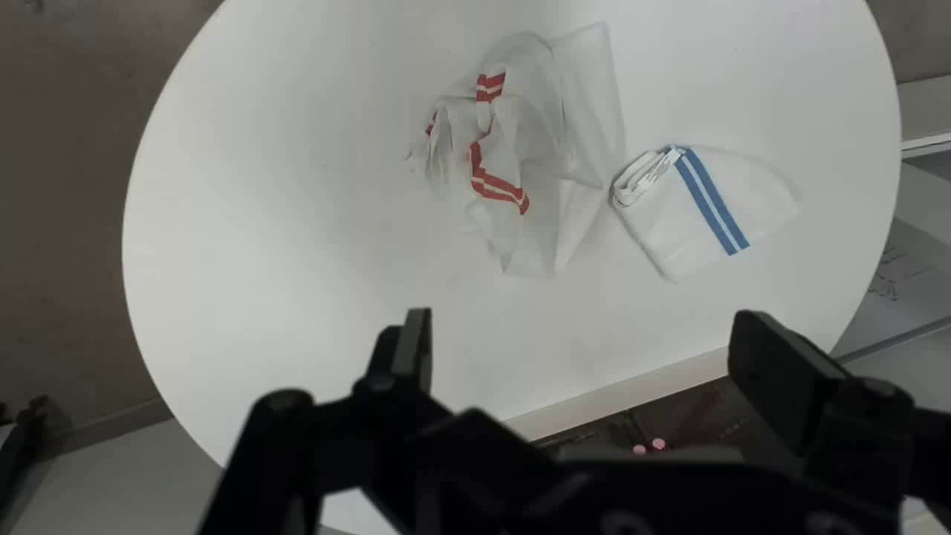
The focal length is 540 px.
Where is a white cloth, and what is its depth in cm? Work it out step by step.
Position in the image: (701, 201)
Opposite edges: (635, 239), (755, 163)
Size in the image = sqrt((755 - 635)**2 + (239 - 163)**2) = 142 px
True size ~ 16.2 cm
Depth = focal length * true size / size in the image = 540 * 16.2 / 142 = 61.6 cm
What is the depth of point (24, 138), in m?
1.248
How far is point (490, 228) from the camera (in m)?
0.588
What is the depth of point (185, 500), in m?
1.339
